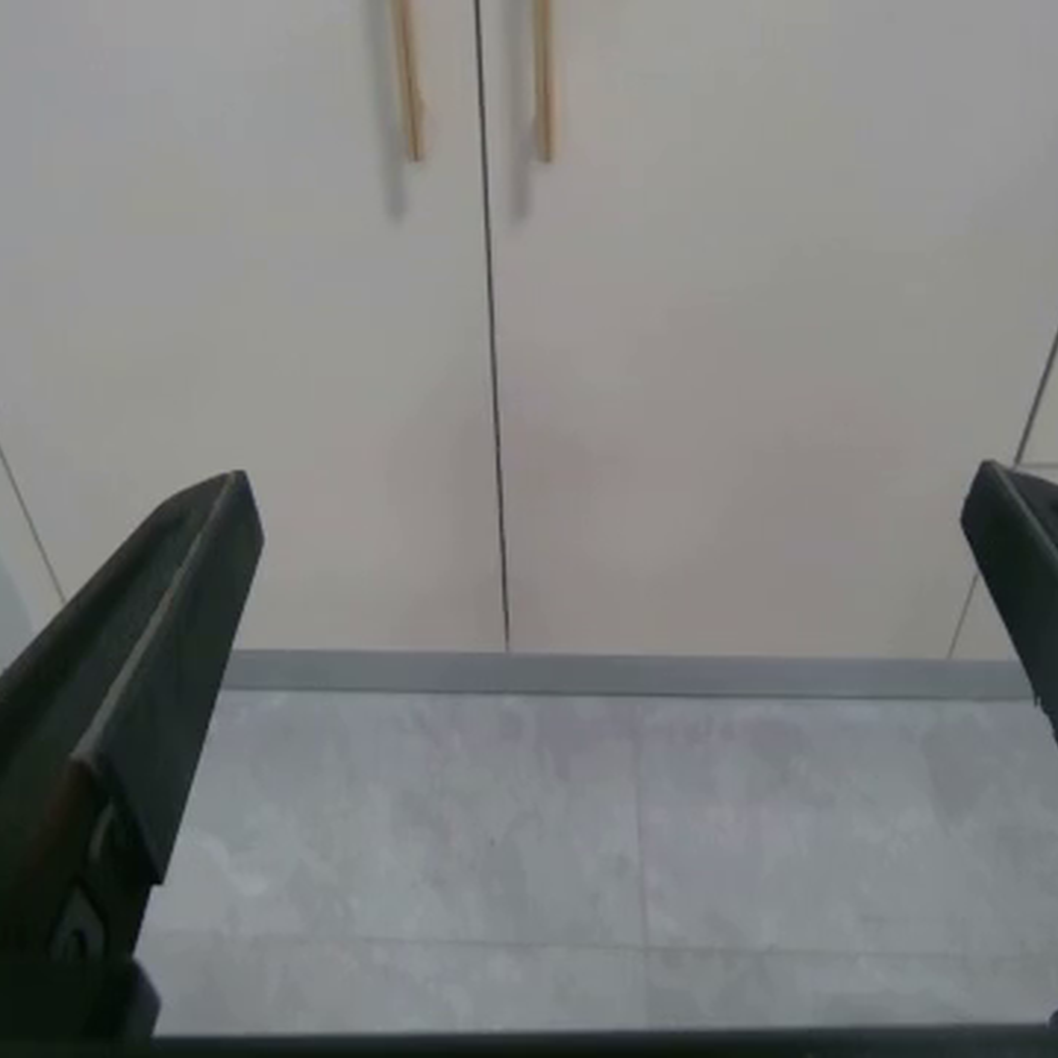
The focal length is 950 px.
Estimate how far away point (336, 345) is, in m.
0.71
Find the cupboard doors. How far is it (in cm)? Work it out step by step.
Pixel: (789, 295)
Edge pixels: (495, 329), (1053, 329)
Apparent span = 1053 − 495 = 558 px
Physical span ≈ 41.7 cm
Depth = focal length × physical span ÷ apparent span = 950 × 41.7 ÷ 558 = 71.0 cm
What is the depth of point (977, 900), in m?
0.88
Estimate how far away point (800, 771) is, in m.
0.96
